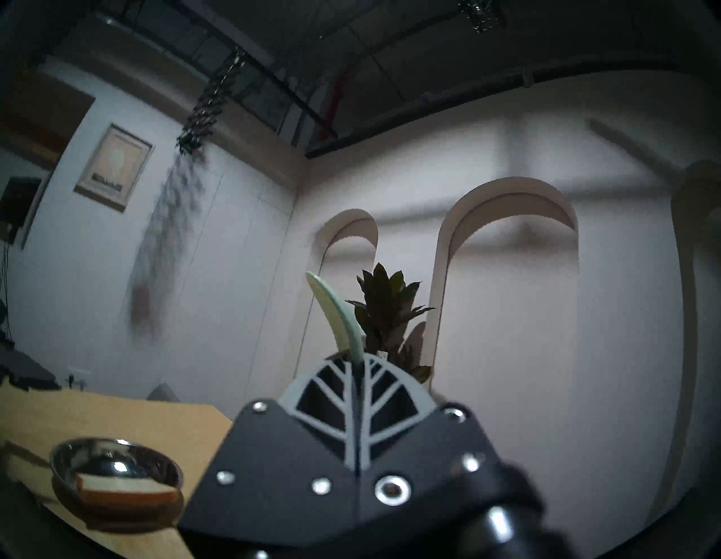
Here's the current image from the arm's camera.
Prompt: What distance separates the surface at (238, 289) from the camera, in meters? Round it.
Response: 2.51

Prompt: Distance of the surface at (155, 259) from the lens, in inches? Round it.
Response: 78

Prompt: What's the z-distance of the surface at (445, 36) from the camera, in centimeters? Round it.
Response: 279

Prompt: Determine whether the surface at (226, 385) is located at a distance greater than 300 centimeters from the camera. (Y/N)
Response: N.

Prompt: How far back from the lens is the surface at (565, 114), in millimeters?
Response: 1469

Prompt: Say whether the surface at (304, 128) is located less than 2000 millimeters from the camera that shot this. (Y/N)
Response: N.

